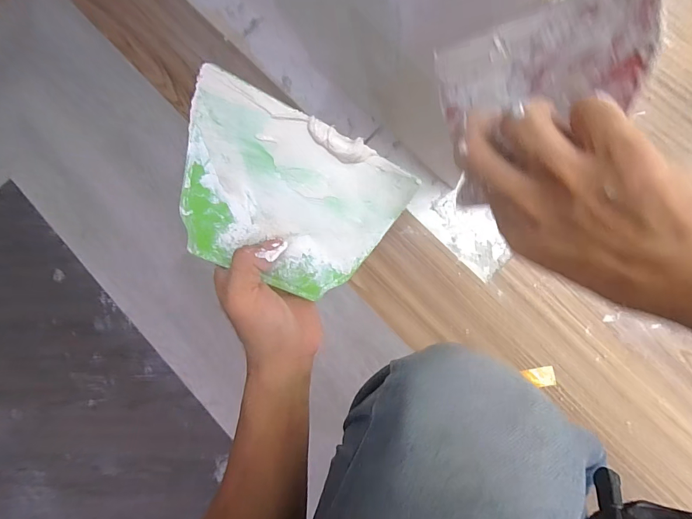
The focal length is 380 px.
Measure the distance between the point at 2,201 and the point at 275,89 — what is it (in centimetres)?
53.2

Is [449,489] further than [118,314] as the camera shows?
No

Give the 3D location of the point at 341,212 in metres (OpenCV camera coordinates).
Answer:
(-0.003, -0.037, 0.303)

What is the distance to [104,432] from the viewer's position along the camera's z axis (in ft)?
2.171

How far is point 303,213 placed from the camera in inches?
11.78

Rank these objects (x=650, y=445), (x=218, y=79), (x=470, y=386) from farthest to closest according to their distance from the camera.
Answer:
(x=650, y=445) > (x=218, y=79) > (x=470, y=386)

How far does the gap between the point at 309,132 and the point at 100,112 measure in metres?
0.617

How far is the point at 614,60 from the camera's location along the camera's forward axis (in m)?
0.182

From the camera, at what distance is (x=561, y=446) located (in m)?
0.166

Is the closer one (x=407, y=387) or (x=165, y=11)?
(x=407, y=387)

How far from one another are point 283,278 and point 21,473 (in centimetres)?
70.6

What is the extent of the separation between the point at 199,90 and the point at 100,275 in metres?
0.537

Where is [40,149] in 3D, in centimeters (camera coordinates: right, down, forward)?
(-54.5, -19.7, 71.8)

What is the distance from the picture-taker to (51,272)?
0.716 metres

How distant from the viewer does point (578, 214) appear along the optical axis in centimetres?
17.0

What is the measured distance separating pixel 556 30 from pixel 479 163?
84mm

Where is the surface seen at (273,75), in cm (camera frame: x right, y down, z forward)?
(-12.4, -32.3, 68.2)

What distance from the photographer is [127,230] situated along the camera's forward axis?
2.223ft

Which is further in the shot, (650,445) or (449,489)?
(650,445)

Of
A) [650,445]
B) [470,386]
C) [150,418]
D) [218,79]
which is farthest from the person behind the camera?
[150,418]

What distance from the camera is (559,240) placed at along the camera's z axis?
18.4 cm

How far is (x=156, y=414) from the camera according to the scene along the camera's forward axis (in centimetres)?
63.8

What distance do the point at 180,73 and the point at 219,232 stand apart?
0.556 metres
